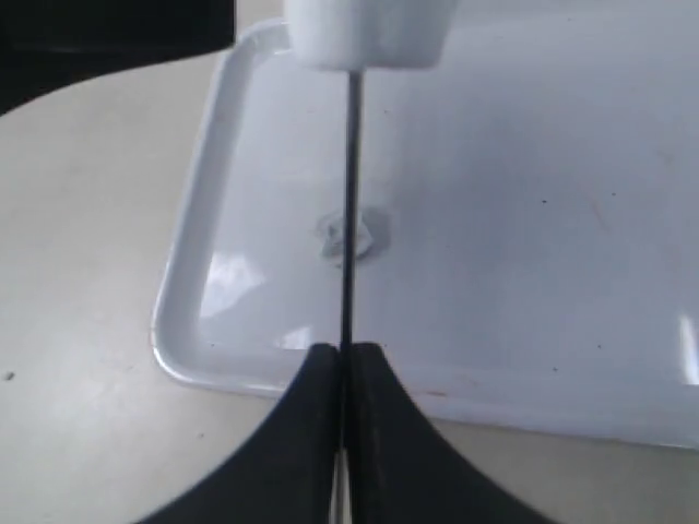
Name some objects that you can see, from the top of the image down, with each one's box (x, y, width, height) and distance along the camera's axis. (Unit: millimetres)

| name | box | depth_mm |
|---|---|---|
| white plastic tray | [153, 2, 546, 446] | 217 |
| clear plastic piece | [318, 210, 56, 57] | 230 |

